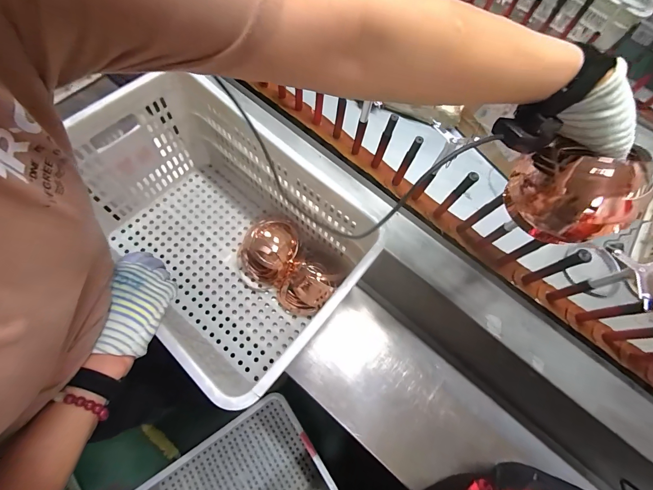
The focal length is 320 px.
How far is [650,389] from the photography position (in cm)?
53.1

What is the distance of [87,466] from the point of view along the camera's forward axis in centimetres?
101.7

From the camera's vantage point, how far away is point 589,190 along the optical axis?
12.32 inches

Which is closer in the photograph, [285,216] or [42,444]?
[42,444]

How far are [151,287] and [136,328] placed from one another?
53 millimetres

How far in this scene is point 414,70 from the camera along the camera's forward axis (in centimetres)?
23.9

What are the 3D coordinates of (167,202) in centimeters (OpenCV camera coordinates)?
(-37.9, -10.0, 75.5)

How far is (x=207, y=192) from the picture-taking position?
0.785 metres

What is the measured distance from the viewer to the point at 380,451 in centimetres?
62.2

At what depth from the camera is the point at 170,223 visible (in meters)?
0.736

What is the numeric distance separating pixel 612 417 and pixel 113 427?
851 mm

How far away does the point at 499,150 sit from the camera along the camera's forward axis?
0.661 meters

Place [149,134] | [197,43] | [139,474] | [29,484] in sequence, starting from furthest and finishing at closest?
[139,474], [149,134], [29,484], [197,43]

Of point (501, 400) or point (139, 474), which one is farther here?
point (139, 474)

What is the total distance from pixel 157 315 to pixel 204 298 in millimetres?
289

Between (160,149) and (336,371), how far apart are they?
0.607 m

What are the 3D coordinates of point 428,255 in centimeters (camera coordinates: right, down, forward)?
(19.6, 2.1, 60.9)

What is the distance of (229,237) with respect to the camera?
744 mm

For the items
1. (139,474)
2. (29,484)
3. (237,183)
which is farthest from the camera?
(139,474)

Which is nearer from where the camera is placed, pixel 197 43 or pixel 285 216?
pixel 197 43

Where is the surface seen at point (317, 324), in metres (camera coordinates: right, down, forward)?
(-0.013, 0.112, 0.447)

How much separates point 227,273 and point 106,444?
0.866 metres

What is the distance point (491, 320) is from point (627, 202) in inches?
12.36
